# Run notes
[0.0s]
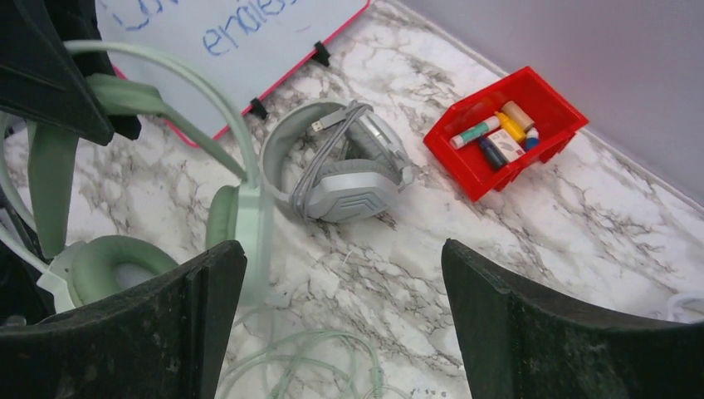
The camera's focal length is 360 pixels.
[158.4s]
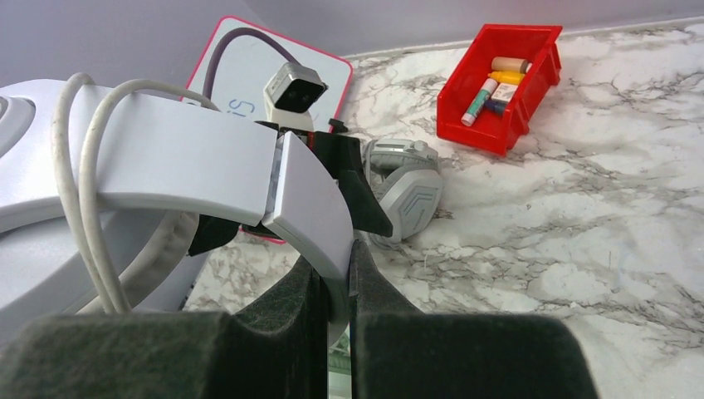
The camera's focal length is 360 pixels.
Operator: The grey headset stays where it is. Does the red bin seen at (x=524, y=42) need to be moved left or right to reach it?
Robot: Left.
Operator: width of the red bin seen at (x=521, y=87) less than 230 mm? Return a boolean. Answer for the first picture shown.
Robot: True
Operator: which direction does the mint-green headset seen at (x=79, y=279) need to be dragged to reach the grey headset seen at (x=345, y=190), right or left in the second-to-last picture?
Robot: Right.
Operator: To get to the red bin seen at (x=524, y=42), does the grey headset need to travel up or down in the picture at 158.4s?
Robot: Up.
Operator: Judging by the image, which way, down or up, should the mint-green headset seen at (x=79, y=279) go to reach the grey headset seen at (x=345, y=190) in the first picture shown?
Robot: Up.
